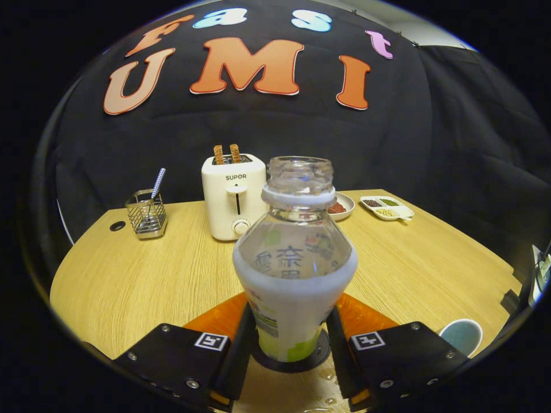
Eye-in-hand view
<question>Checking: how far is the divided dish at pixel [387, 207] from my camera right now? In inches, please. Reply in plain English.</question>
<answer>Looking through the camera, the divided dish at pixel [387, 207] is about 20.8 inches away.</answer>
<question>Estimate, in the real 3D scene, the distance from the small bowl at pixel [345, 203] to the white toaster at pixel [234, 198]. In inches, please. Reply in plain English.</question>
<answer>The estimated distance from the white toaster at pixel [234, 198] to the small bowl at pixel [345, 203] is 13.8 inches.</answer>
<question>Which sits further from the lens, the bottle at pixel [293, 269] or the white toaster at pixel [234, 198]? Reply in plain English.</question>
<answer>Of the white toaster at pixel [234, 198] and the bottle at pixel [293, 269], the camera is farther from the white toaster.</answer>
